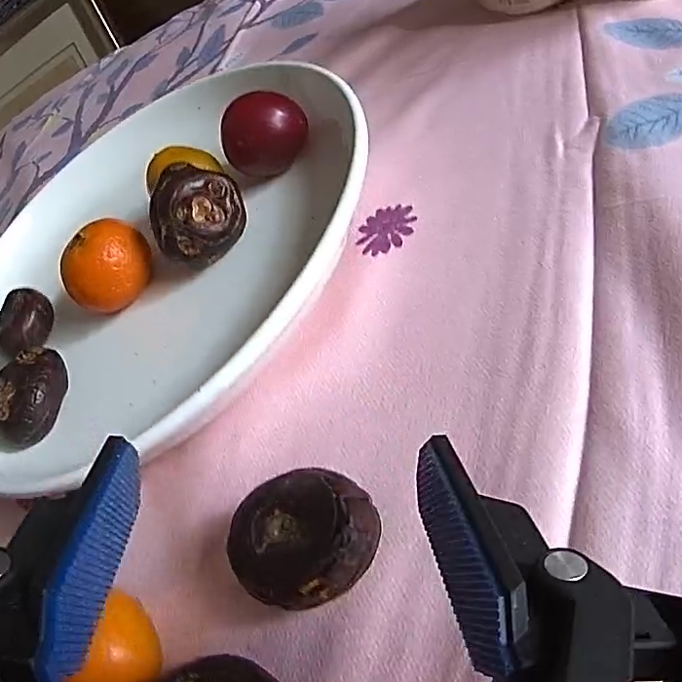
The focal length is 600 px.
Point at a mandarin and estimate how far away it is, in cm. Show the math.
Pixel: (106, 265)
Edges: (73, 300), (139, 233)
Span in pixels = √((139 − 73)² + (300 − 233)²) = 94 px
Physical span ≈ 4.4 cm
Depth = focal length × physical span / span in pixels = 600 × 4.4 / 94 = 28.1 cm
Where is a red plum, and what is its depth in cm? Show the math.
Pixel: (264, 132)
Edges: (228, 105), (295, 159)
Span in pixels = √((295 − 228)² + (159 − 105)²) = 86 px
Physical span ≈ 4.0 cm
Depth = focal length × physical span / span in pixels = 600 × 4.0 / 86 = 27.9 cm
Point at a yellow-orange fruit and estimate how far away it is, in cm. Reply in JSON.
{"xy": [170, 158], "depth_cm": 27.3}
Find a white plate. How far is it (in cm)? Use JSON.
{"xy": [257, 354], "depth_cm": 17.6}
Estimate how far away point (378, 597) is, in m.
0.145
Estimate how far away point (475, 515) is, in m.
0.087
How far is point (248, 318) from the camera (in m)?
0.229
